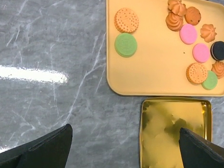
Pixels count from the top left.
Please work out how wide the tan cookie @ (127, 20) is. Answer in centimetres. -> 5 centimetres
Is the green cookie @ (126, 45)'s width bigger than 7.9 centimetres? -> no
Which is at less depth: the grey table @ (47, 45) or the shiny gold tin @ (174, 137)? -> the grey table
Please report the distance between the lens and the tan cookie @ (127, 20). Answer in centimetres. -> 36 centimetres
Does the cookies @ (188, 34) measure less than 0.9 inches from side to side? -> no
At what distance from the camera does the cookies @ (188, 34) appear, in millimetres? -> 417 millimetres
